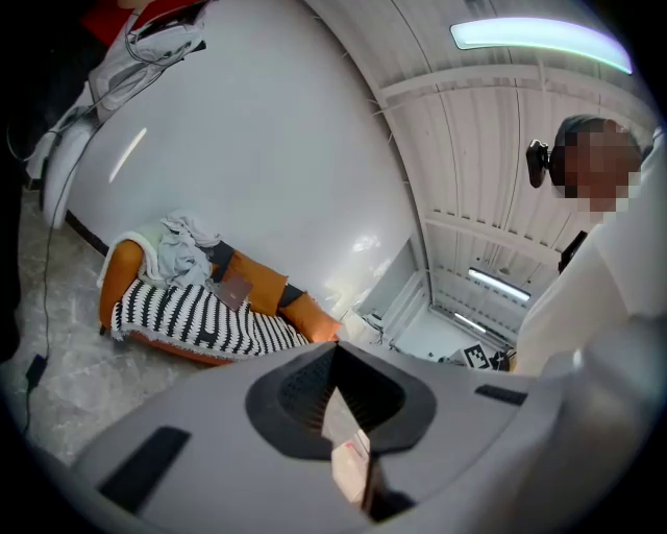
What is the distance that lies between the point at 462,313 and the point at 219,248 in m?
6.253

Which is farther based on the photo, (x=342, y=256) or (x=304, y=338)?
(x=342, y=256)

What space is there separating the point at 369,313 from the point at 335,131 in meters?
2.322

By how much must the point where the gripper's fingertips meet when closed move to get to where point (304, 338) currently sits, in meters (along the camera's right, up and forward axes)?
(-0.239, -0.540, 1.126)

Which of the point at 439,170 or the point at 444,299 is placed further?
the point at 444,299

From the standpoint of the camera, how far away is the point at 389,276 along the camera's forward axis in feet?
9.541

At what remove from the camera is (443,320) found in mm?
4901

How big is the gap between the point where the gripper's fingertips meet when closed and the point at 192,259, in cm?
86.3

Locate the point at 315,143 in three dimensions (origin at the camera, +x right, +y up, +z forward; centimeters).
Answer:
(-14.1, 101.0, 108.1)

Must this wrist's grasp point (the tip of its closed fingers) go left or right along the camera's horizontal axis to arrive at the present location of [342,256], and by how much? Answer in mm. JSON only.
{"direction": "right", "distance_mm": 99}

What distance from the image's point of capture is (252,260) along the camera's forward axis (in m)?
1.076

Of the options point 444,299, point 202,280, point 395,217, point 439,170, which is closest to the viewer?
point 202,280

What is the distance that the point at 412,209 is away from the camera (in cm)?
224.6

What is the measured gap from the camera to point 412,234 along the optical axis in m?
2.534

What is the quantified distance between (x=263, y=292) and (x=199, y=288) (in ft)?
1.522

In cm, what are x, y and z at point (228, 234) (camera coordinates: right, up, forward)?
(-73.9, 23.8, 99.0)

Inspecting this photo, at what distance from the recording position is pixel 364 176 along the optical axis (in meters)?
1.485

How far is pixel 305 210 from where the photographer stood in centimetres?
127.6

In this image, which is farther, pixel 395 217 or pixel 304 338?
pixel 395 217

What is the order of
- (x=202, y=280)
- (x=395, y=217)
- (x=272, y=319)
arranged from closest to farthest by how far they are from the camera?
(x=202, y=280), (x=272, y=319), (x=395, y=217)

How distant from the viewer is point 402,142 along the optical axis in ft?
4.525

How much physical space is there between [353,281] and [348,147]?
4.939ft

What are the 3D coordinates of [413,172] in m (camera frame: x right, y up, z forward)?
(1.001, 1.180, 1.656)

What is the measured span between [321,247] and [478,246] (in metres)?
2.532

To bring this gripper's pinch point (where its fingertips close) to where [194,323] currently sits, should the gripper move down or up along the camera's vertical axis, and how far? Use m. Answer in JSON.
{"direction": "down", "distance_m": 0.179}

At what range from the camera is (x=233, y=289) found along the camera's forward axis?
0.846 metres

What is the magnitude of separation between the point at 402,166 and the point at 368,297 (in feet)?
6.826
